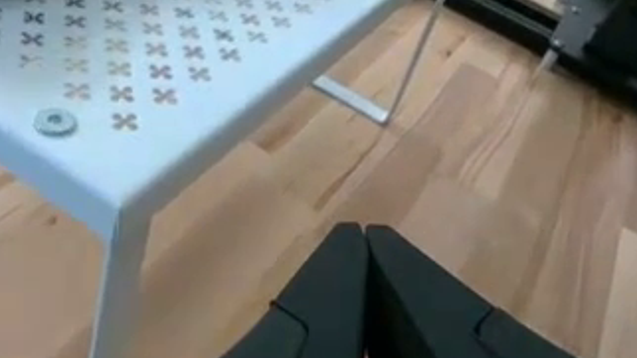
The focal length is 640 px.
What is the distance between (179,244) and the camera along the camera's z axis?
33.2 centimetres

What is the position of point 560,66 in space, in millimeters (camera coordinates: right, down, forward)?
(237, -111, 622)

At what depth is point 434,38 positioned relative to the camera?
1.932 feet

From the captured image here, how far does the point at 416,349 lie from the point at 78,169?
9.9cm

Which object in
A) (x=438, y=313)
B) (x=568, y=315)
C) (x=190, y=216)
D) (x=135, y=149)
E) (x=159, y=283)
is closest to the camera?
(x=438, y=313)

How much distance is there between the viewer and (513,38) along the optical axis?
2.087 feet

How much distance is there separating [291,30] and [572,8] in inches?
20.78

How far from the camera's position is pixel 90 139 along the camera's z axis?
152 mm

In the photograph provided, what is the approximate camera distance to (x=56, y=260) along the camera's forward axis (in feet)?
0.996

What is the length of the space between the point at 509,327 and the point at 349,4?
7.52 inches

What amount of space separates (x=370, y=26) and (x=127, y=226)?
0.145m

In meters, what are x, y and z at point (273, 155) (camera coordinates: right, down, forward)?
(-0.028, -0.015, 0.406)

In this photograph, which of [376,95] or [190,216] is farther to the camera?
[376,95]

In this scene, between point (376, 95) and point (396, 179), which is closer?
point (396, 179)

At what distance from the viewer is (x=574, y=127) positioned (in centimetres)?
54.5

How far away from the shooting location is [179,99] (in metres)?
0.172

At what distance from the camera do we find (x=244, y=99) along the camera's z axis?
181 millimetres

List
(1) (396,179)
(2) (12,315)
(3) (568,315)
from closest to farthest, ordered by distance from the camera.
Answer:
(2) (12,315), (3) (568,315), (1) (396,179)

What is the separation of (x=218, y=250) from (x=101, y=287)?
0.176 metres

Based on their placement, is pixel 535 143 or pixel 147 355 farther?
pixel 535 143

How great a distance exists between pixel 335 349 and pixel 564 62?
2.018ft

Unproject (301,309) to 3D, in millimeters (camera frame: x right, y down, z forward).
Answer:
(-2, 15, 74)

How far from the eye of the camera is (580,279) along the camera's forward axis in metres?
0.403
